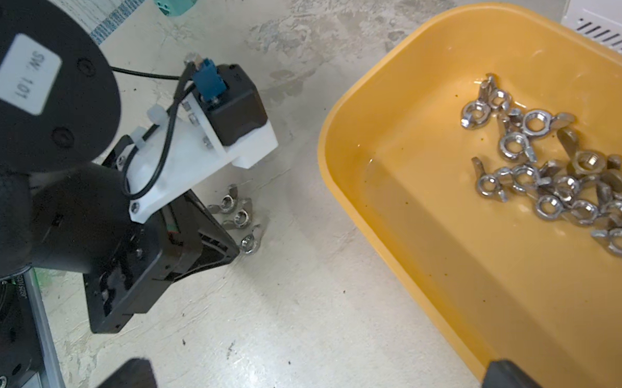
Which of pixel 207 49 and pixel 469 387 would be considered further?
pixel 207 49

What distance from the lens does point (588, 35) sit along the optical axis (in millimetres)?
256

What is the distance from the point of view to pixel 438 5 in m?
0.331

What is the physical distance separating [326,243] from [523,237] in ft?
0.458

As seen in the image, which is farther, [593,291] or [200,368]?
[200,368]

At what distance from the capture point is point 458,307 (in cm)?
23.1

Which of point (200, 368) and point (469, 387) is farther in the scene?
point (200, 368)

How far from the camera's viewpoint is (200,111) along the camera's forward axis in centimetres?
18.9

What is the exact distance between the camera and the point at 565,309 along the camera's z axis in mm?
211

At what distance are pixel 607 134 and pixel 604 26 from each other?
0.081 m

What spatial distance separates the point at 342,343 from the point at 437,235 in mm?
98

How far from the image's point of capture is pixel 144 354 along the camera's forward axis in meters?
0.305

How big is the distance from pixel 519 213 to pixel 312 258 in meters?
0.153

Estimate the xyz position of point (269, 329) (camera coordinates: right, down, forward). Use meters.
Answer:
(-0.032, 0.097, 0.275)

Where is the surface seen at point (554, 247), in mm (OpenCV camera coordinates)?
(157, 32, 225)

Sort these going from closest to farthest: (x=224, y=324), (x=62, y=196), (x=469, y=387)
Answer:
(x=62, y=196) → (x=469, y=387) → (x=224, y=324)

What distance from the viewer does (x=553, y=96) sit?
234mm

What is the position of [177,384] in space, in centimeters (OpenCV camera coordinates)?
(-10.6, 14.0, 28.5)

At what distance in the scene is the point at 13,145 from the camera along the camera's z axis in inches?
4.19

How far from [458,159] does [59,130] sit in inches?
9.76

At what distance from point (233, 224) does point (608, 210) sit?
0.897 ft

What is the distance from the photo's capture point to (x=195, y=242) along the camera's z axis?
0.206 metres

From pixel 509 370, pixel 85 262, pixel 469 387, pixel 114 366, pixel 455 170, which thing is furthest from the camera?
pixel 114 366
